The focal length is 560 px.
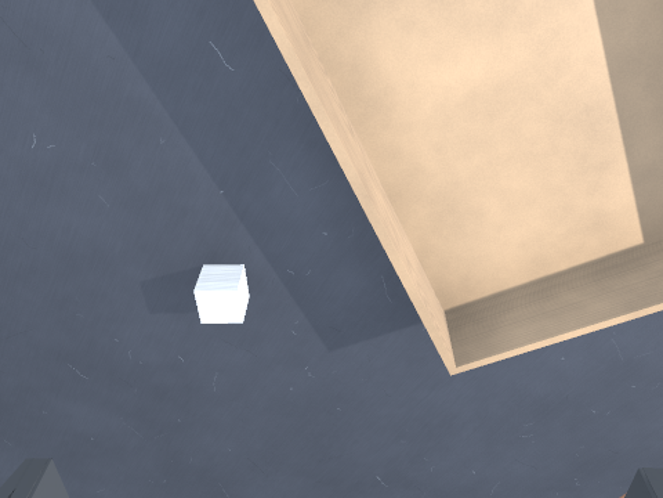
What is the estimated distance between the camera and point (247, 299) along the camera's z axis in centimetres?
32.5

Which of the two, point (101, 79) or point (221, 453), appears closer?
point (101, 79)

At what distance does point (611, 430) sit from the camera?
0.39m

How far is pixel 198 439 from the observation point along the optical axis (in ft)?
1.33

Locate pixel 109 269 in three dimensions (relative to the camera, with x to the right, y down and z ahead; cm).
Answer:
(-12.5, 1.1, 32.1)

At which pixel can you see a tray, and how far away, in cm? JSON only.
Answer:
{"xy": [554, 152], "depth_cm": 26.8}

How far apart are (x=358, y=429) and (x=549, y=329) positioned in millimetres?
168

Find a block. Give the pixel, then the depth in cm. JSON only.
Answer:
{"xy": [221, 293], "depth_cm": 29.9}

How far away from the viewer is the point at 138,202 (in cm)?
29.6

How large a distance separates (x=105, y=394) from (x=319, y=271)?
0.18 metres

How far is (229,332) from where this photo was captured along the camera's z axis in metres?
0.35

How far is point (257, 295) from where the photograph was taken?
328 millimetres

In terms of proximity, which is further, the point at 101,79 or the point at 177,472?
the point at 177,472

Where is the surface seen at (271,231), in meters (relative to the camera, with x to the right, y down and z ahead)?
(-0.032, -0.009, 0.303)

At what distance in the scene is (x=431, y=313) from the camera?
0.28 meters

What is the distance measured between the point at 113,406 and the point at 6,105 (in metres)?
0.21

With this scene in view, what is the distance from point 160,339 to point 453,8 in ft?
0.82

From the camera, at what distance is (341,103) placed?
25.8 centimetres
